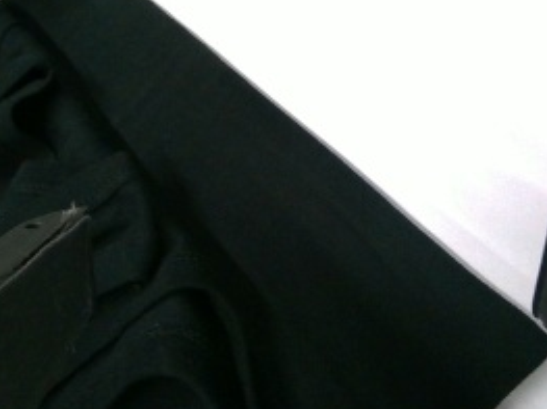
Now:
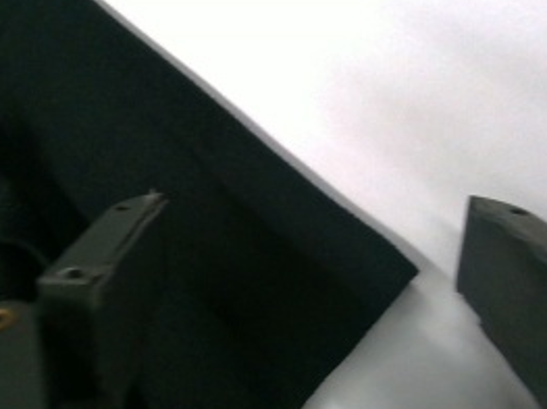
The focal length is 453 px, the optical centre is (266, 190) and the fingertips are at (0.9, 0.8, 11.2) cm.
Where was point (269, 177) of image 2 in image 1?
[416, 250]
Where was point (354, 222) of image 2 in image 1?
[495, 296]
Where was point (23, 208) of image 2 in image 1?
[199, 257]
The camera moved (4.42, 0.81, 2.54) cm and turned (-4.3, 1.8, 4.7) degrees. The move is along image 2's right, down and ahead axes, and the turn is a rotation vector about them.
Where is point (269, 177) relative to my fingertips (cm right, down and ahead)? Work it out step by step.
Same point in image 1: (416, 250)
Lens distortion: small
Without the rotation = (416, 250) rotated by (4.3, -1.8, -4.7) degrees = (402, 204)
Shift in x = 402 - 269 = 133 px
Pixels from centre = 402 - 266 = 136 px
Depth = (focal length × move right - pixels from centre × move ahead) / shift = (453 × 4.42 - 136 × 2.54) / 133 = (2002.26 - 345.44) / 133 = 1656.82 / 133 = 12.5 cm
Right of the camera = (x - centre x) × depth / focal length = (269 - 266) × 12.5 / 453 = 0.1 cm
Down from the camera = (y - centre y) × depth / focal length = (177 - 190) × 12.5 / 453 = -0.4 cm
From the fingertips = (right, down, depth) - fingertips = (0.1, -0.4, 12.5) - (0.9, 0.8, 11.2) = (-0.8, -1.2, 1.3) cm
Between the fingers? no
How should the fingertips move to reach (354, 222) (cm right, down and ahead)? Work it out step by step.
Same point in image 1: (495, 296)
Lens distortion: small
Without the rotation = (495, 296) rotated by (4.3, -1.8, -4.7) degrees = (481, 242)
Shift in x = 481 - 354 = 127 px
Pixels from centre = 481 - 266 = 215 px
Depth = (focal length × move right - pixels from centre × move ahead) / shift = (453 × 4.42 - 215 × 2.54) / 127 = (2002.26 - 546.1) / 127 = 1456.16 / 127 = 11.5 cm
Right of the camera = (x - centre x) × depth / focal length = (354 - 266) × 11.5 / 453 = 2.2 cm
Down from the camera = (y - centre y) × depth / focal length = (222 - 190) × 11.5 / 453 = 0.8 cm
From the fingertips = (right, down, depth) - fingertips = (2.2, 0.8, 11.5) - (0.9, 0.8, 11.2) = (1.3, 0.0, 0.3) cm
Between the fingers? yes
